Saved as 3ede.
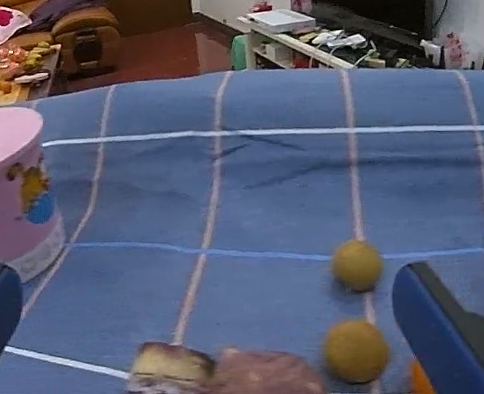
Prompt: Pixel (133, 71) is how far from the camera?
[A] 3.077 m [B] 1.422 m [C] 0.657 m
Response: A

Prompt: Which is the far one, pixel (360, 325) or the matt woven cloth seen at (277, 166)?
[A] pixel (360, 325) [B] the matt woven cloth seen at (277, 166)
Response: B

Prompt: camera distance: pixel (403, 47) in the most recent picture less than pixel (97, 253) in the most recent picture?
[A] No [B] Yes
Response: A

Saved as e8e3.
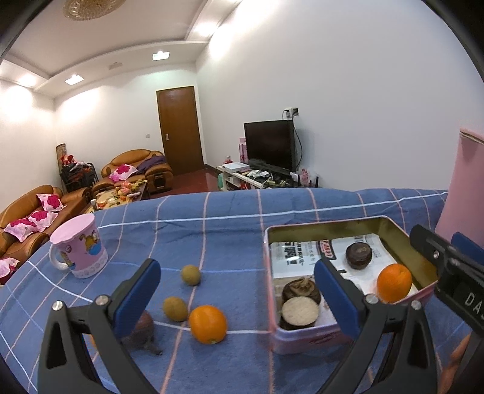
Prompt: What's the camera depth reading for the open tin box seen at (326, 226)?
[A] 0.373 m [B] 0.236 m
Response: B

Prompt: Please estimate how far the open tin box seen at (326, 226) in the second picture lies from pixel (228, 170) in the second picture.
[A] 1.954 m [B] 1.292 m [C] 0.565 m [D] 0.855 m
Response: A

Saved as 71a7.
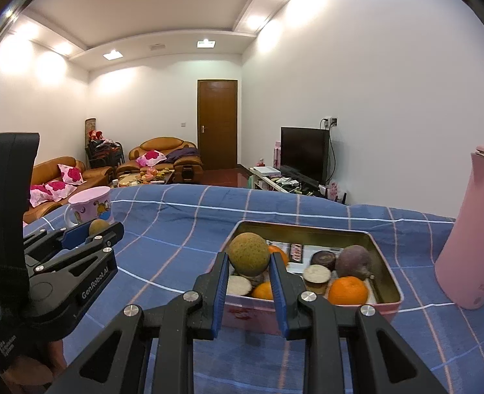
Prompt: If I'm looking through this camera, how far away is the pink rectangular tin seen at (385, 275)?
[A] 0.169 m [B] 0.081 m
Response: A

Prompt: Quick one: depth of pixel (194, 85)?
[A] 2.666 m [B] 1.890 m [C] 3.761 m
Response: C

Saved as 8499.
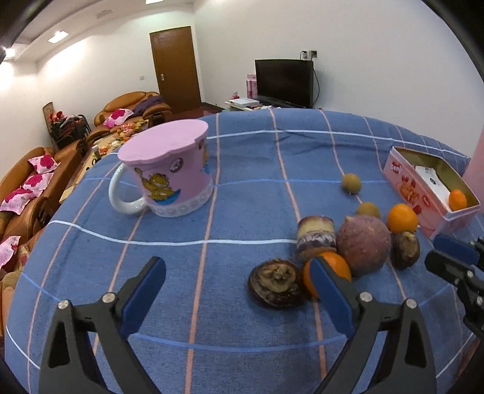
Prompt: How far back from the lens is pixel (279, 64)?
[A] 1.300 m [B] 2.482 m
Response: A

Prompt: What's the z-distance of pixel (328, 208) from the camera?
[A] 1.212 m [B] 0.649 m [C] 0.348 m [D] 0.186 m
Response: D

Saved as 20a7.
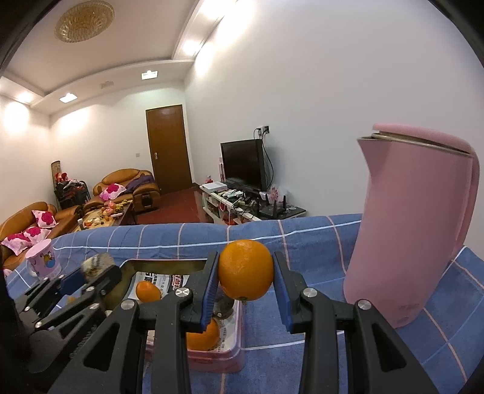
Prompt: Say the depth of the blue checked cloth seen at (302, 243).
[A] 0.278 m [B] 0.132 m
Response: A

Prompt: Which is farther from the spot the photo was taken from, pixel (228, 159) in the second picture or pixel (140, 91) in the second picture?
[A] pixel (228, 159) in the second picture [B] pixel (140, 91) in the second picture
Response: B

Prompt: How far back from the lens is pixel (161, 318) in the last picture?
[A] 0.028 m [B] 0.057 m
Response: B

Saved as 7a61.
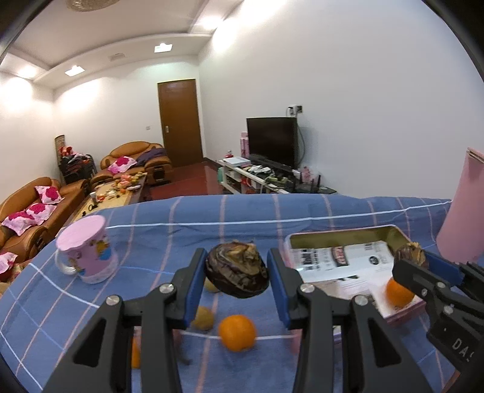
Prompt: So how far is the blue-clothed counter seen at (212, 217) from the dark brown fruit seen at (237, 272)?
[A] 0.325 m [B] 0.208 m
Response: B

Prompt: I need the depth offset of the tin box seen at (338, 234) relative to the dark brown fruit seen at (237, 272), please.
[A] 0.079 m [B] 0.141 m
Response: B

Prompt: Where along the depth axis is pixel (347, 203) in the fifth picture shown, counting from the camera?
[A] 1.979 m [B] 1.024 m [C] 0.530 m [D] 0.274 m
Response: B

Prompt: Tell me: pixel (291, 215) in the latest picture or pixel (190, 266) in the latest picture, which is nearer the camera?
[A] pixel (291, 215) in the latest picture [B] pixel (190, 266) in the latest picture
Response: B

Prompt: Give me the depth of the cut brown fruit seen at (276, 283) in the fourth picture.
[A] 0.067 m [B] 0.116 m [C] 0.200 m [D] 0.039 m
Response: B

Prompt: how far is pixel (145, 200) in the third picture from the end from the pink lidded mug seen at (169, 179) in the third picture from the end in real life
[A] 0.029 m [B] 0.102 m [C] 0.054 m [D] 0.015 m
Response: C

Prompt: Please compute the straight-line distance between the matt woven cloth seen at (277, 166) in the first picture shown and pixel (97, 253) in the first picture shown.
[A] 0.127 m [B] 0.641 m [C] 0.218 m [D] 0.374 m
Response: A

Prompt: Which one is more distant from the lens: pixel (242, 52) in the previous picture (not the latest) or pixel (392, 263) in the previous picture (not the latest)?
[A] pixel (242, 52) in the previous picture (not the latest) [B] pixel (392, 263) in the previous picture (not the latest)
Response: A

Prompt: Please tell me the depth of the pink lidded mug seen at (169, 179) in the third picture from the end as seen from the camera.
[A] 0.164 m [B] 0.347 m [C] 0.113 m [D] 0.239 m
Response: A

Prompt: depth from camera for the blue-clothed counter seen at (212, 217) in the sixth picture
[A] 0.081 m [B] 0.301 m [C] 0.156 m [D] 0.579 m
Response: B

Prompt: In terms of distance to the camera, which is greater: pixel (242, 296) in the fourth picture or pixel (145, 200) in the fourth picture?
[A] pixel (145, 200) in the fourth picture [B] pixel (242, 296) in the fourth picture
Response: A

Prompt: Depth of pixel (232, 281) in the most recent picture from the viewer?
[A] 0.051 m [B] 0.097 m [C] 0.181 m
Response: B

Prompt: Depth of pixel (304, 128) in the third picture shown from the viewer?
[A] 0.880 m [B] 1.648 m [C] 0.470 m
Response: B

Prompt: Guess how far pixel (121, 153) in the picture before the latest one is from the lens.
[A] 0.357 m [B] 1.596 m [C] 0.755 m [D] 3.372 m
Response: D

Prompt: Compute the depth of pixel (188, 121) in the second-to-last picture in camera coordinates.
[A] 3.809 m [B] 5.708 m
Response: A

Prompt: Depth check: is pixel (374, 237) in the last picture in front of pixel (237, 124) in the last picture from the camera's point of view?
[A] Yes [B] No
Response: A

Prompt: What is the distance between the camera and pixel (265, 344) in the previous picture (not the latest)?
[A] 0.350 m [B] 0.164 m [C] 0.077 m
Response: B

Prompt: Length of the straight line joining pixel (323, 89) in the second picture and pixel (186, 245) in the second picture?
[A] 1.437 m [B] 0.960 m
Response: A

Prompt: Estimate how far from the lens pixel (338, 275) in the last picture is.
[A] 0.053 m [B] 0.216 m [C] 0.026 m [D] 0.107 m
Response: B

